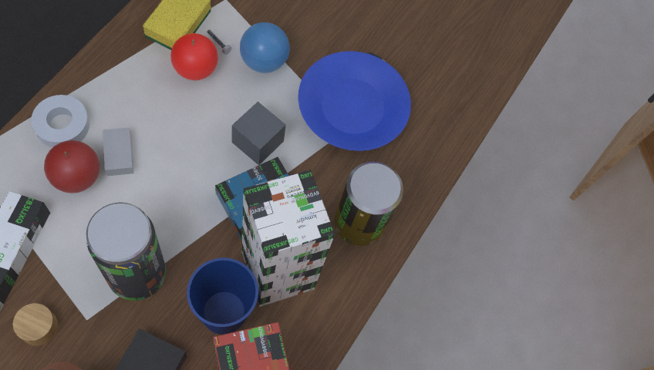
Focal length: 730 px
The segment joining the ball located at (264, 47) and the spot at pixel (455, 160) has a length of 11.8 in.
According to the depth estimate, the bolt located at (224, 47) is 39.7 in from the camera.
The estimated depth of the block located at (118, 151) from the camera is 36.4 in.
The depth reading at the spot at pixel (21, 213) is 33.8 in.
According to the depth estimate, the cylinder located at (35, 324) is 32.3 in from the camera.
